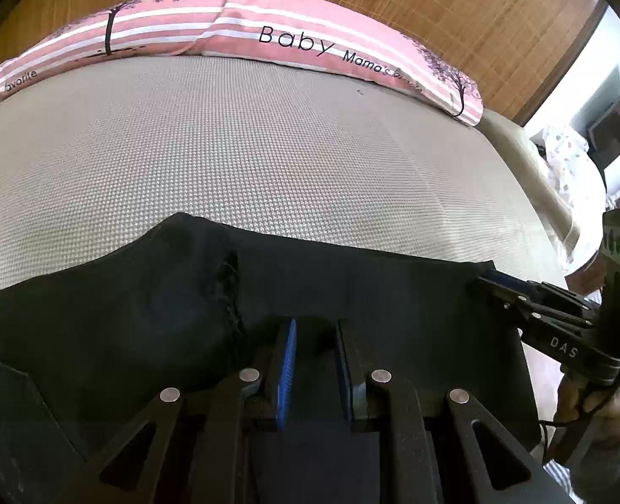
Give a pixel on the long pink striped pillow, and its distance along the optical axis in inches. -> (268,36), 8.9 in
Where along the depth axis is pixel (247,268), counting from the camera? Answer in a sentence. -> That's 4.8 in.
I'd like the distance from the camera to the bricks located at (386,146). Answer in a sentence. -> This photo doesn't show any bricks.
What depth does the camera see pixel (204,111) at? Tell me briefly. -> Roughly 7.3 in from the viewpoint.
